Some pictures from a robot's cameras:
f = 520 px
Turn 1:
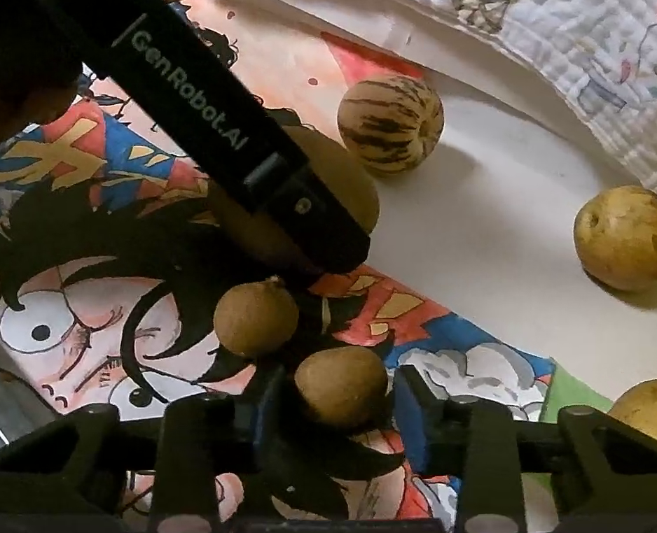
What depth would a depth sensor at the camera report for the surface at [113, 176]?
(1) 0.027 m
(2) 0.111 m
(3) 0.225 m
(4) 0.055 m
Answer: 3
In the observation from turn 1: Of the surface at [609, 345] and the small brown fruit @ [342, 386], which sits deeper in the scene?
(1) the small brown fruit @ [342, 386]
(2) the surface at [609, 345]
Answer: 2
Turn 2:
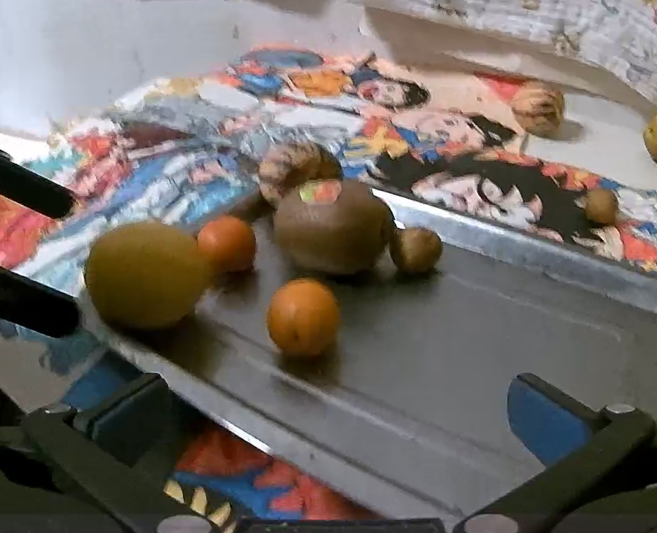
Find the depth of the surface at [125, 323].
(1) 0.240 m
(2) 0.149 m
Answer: 1
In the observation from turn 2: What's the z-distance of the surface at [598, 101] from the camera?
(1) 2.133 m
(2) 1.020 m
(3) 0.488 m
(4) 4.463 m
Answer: 3
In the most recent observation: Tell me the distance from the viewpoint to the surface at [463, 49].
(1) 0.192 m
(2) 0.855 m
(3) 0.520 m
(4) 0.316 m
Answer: 3
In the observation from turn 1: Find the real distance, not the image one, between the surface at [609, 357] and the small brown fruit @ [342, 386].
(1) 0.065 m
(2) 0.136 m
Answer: 2
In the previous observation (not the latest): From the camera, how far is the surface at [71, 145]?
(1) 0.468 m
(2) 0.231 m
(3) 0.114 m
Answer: 2
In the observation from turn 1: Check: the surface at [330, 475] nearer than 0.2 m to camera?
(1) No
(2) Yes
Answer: 2
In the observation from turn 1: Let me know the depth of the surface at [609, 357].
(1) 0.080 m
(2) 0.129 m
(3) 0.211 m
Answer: 3
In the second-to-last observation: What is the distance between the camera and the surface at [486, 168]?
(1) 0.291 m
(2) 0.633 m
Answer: 1
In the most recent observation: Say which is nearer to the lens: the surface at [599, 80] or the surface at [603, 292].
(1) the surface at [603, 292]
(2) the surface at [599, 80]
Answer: 1
